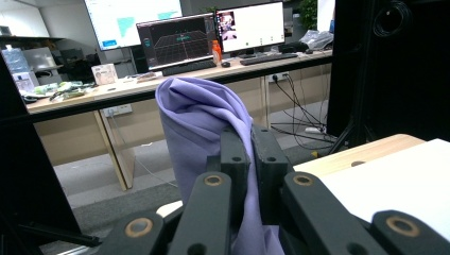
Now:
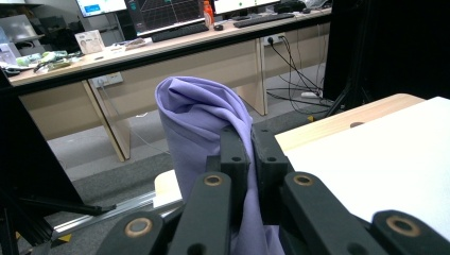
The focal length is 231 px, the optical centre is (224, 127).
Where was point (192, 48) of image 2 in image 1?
hidden
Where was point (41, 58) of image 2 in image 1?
[58, 88]
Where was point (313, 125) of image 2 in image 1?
[317, 162]
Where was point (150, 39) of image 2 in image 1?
[160, 73]
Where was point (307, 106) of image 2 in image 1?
[311, 141]
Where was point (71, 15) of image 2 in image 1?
[89, 48]
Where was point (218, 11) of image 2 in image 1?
[226, 49]
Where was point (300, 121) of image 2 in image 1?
[305, 156]
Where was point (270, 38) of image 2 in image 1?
[274, 76]
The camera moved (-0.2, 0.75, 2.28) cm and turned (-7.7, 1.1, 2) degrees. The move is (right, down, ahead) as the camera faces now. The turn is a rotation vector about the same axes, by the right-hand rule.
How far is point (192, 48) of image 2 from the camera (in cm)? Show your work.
Same point in image 1: hidden, so can't triangulate
Depth by eye ≈ 116.0 cm
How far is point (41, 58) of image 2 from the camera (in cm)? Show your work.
Same point in image 1: (58, 88)
Lens distortion: small
With the camera's turn undone = (58, 88) rotated by (7.7, -1.1, -2) degrees = (44, 61)
Disparity in x = 44 - 41 = 3 px, too small to triangulate
Depth by eye ≈ 161.0 cm
